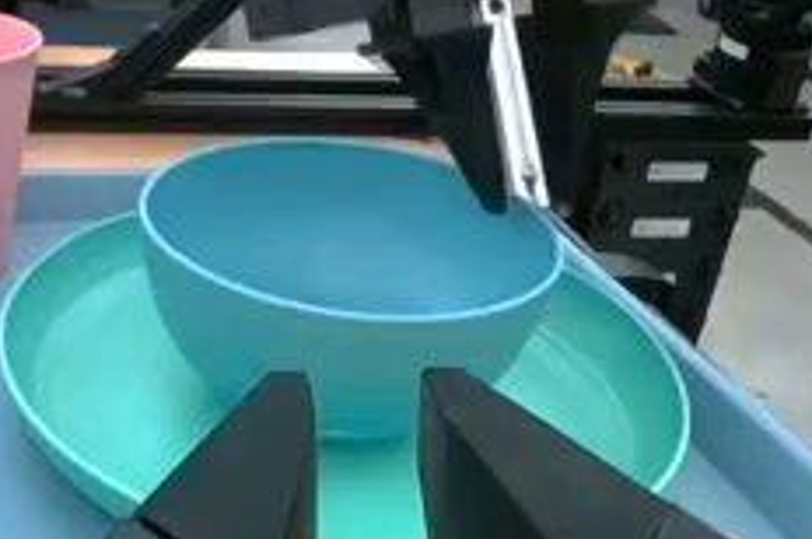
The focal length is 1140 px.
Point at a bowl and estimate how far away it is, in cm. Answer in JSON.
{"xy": [337, 271], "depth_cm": 47.9}
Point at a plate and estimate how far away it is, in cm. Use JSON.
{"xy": [120, 407], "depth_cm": 41.9}
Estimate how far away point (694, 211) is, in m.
0.812
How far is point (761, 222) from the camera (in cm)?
292.0
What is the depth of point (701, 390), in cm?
43.6
